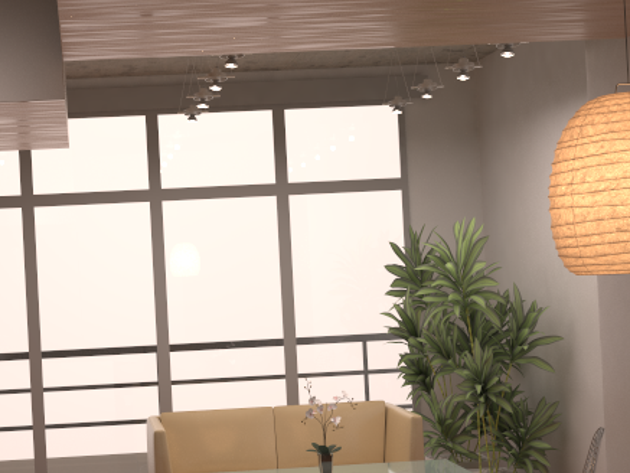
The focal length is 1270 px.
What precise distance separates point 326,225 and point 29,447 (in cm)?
296

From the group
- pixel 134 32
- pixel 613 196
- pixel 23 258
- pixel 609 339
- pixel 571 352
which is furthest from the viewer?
pixel 23 258

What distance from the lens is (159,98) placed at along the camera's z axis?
1008 cm

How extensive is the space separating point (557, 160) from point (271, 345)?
7.07 m

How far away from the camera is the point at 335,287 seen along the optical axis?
10.3 meters

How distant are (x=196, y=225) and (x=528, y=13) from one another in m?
5.20

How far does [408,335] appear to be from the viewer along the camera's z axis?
9.59 metres

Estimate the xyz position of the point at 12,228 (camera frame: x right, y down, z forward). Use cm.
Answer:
(-239, -7, 988)

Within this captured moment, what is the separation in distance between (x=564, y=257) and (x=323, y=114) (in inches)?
282

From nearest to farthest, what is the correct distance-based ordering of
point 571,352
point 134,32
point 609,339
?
point 134,32 < point 609,339 < point 571,352

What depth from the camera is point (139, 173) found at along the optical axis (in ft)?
33.0

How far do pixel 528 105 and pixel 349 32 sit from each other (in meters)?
4.23

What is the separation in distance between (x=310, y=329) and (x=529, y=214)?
6.49ft

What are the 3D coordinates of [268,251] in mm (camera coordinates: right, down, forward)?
(-375, 122, 10242)

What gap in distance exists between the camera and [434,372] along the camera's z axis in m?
9.68

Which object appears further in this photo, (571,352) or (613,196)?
(571,352)

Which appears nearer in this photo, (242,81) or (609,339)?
(609,339)

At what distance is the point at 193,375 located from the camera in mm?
10104

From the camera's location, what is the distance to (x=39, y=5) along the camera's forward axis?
564cm

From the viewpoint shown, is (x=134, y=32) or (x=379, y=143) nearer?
(x=134, y=32)

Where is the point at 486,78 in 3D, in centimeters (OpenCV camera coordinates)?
(133, -124, 1033)

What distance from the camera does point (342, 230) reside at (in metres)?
10.4

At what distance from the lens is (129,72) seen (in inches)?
390
